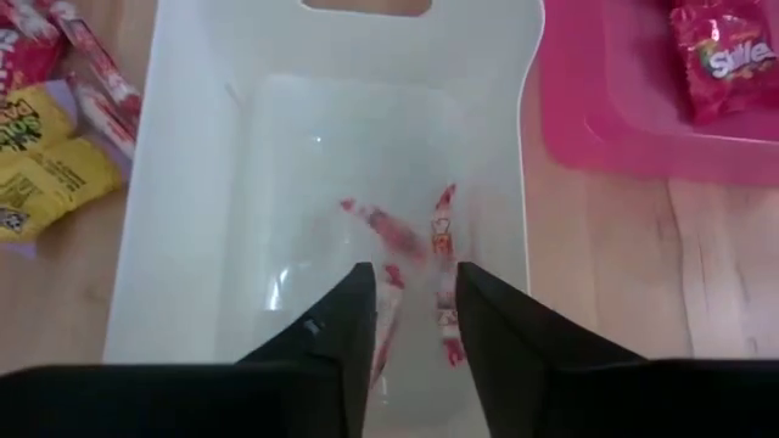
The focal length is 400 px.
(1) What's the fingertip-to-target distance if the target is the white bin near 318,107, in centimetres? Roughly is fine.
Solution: 14 cm.
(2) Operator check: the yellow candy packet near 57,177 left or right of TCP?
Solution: Left.
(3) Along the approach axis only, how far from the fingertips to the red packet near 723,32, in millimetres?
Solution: 169 mm.
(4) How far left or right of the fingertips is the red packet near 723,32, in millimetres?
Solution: Right by 194 mm.
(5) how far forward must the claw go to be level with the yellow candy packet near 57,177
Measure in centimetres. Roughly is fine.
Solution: 7 cm.
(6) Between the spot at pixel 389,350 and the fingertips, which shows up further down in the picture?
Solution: The spot at pixel 389,350.
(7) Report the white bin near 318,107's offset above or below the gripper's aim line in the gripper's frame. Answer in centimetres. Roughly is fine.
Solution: Up by 4 cm.
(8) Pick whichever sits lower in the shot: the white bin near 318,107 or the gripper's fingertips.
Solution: The gripper's fingertips.
